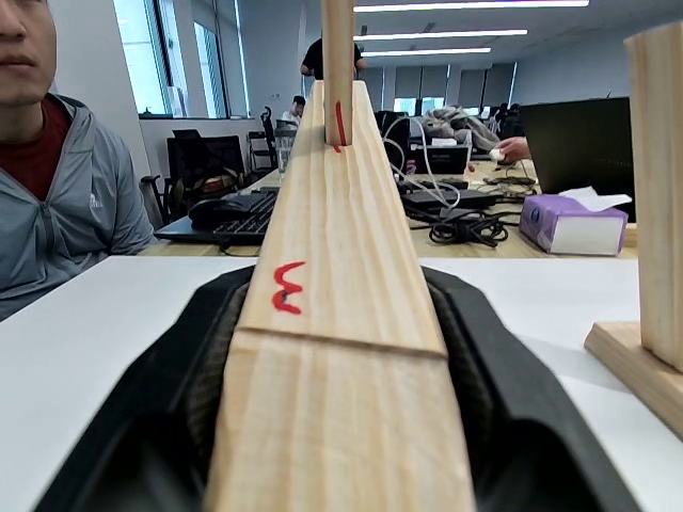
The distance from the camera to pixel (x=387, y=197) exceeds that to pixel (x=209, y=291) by 20 mm.
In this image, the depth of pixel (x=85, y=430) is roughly 49 mm.
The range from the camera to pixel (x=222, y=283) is 82 mm.
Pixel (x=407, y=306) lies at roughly 67 mm from the camera.
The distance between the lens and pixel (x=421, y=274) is 74 mm.
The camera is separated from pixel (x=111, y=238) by 705 mm.
